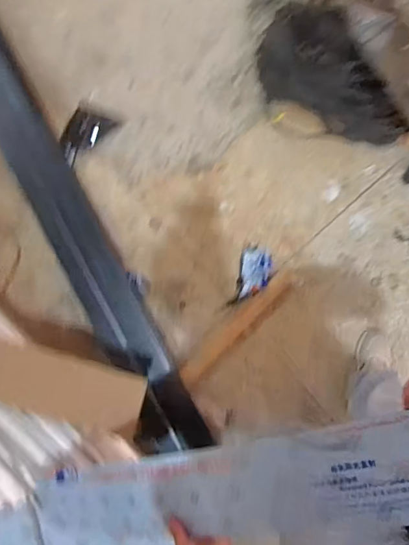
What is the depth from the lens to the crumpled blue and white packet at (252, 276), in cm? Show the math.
Edges: (255, 245), (248, 297)
Actual size across the view ≈ 16.7 cm
Apparent size = √((255 - 248)² + (297 - 245)²) = 52 px
Focal length ≈ 410 px
Distance from the camera = focal length · actual size / apparent size = 410 · 16.7 / 52 = 131.7 cm
